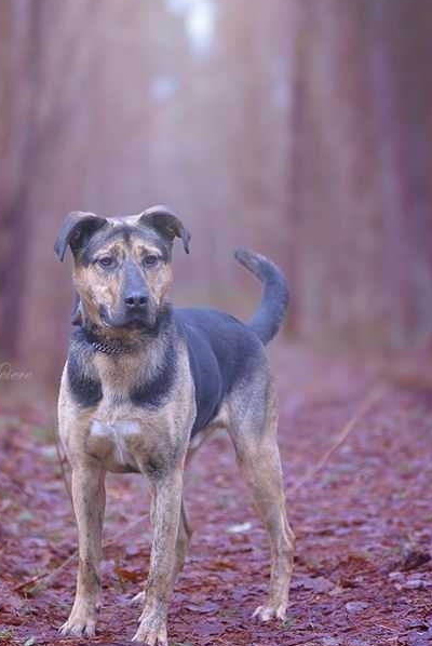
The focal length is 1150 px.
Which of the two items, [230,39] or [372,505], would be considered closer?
[372,505]

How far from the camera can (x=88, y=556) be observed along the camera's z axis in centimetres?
583

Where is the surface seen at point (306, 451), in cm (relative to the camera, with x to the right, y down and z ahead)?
(87, 124, 1120)

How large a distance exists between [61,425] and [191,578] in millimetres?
1742

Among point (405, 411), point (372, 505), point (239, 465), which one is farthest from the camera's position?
point (405, 411)

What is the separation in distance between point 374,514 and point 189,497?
1.71 m

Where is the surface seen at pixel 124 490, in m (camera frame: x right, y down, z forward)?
(-0.76, 1.39, 9.53)

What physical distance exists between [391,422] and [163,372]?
7019 millimetres

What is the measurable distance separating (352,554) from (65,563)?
1.86 m

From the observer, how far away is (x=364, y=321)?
26826mm

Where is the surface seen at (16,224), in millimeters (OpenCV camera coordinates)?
(-2743, -1361, 15807)

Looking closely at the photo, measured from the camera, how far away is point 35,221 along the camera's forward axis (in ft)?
61.1

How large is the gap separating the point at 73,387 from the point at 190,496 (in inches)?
156

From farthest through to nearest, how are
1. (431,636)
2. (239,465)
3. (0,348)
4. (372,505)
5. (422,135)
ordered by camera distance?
(422,135), (0,348), (372,505), (239,465), (431,636)

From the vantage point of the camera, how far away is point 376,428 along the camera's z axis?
12.1 metres

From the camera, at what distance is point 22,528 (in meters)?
7.75

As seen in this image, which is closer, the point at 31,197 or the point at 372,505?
the point at 372,505

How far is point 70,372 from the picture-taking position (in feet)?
18.9

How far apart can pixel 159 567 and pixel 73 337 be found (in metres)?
1.23

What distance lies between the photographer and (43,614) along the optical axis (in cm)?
609

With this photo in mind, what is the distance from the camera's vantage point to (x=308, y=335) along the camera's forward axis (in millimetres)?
26903

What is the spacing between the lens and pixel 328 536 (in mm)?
7928

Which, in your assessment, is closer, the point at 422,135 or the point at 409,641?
the point at 409,641
